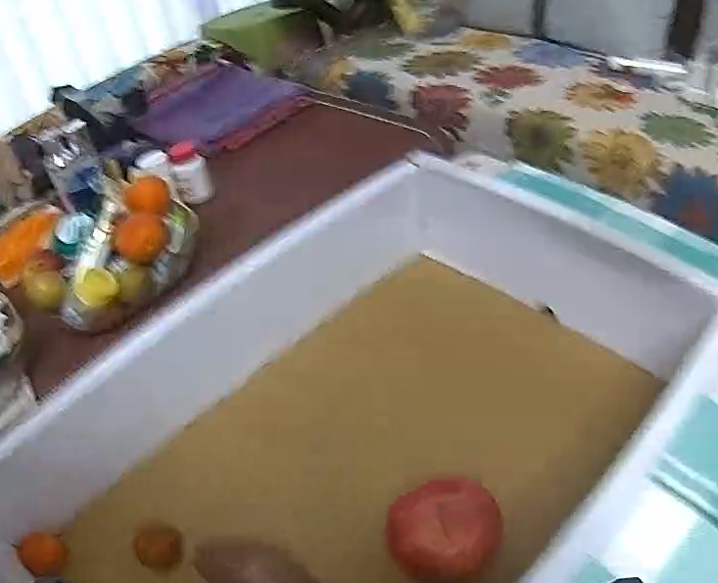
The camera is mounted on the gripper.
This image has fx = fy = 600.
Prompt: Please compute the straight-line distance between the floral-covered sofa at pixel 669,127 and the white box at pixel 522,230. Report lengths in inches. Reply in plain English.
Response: It comes to 26 inches.

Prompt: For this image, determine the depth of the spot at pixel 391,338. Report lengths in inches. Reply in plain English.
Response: It's roughly 19 inches from the lens.

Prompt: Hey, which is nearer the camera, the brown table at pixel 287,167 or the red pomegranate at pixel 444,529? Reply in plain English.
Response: Looks like the red pomegranate.

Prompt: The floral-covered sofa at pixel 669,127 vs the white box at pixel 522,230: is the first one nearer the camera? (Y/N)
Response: N

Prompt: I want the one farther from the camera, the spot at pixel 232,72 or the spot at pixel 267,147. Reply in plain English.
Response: The more distant is the spot at pixel 232,72.

